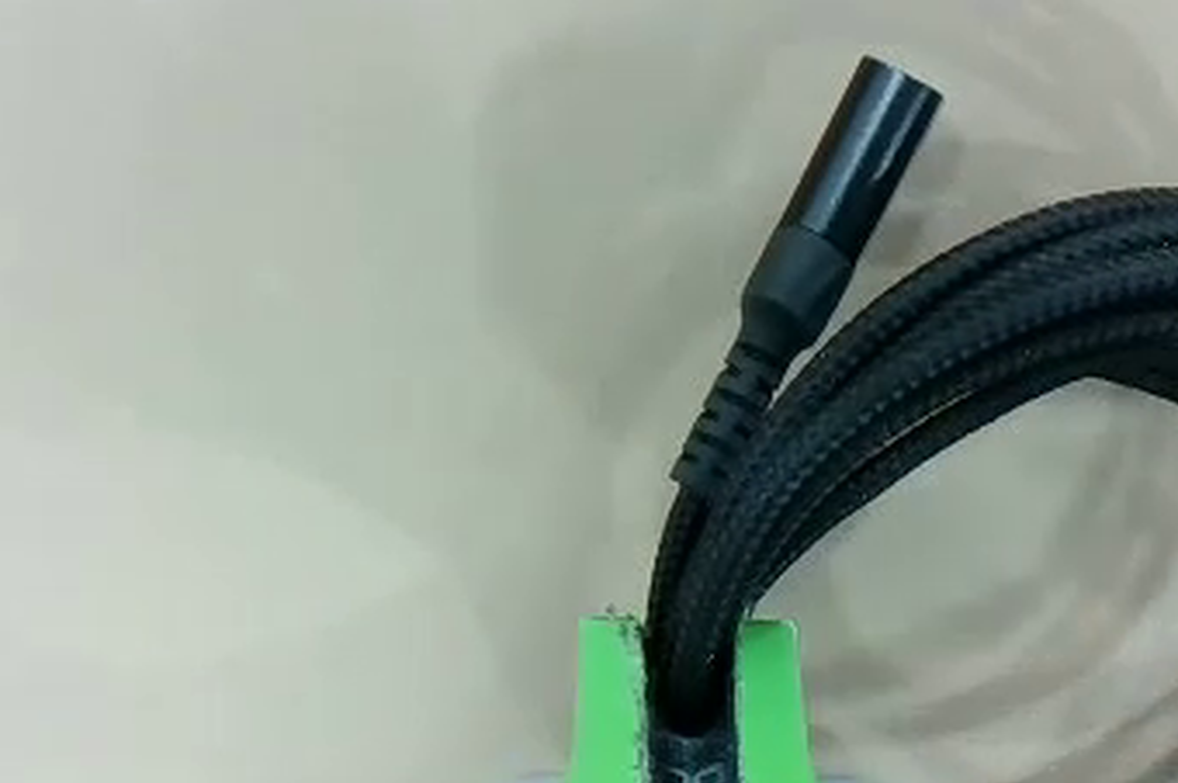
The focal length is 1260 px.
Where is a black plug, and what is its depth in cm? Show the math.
Position in the image: (885, 116)
Endpoints: (689, 491), (904, 75)
Size in pixels = √((904 − 689)² + (491 − 75)²) = 468 px
Real size ≈ 5.1 cm
Depth = focal length × real size / size in pixels = 1260 × 5.1 / 468 = 13.7 cm
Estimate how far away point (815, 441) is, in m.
0.14
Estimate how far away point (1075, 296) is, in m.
0.14
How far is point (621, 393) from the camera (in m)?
0.17
